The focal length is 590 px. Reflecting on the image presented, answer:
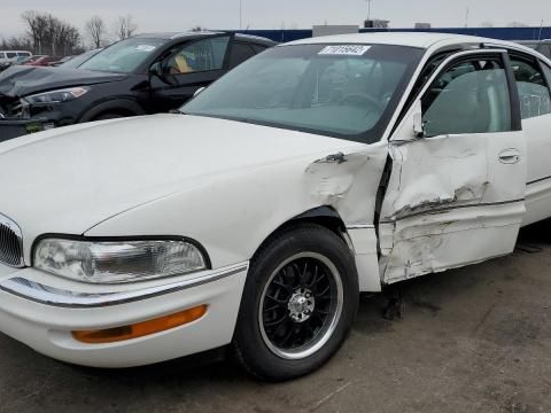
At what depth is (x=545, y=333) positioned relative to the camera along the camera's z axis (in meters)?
3.42

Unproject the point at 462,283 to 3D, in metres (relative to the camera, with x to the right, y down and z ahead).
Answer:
(1.31, 0.54, 4.12)

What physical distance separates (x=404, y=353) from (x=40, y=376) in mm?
1841

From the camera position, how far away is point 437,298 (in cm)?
385

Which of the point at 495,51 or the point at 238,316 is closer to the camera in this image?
the point at 238,316

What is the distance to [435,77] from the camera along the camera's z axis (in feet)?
10.9

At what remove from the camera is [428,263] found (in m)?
3.31

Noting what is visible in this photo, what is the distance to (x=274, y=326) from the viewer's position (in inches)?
108

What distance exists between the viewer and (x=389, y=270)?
10.3ft

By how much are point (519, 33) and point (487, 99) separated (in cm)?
3754

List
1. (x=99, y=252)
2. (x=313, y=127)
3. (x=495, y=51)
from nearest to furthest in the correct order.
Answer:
(x=99, y=252)
(x=313, y=127)
(x=495, y=51)

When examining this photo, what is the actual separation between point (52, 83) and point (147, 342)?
4567mm

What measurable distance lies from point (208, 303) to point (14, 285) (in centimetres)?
75

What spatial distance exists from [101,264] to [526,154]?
9.15 ft

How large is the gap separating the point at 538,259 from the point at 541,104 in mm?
1214

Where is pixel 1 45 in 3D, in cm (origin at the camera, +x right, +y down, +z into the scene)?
(-3299, -1943, 7072)

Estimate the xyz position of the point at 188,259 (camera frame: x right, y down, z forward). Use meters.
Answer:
(-0.34, 0.21, 2.31)

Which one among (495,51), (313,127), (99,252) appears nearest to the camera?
(99,252)

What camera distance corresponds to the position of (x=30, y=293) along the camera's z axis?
2.21 m

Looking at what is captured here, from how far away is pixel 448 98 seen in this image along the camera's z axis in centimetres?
342

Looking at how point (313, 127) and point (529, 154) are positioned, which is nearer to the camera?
point (313, 127)

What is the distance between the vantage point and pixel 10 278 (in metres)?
2.32
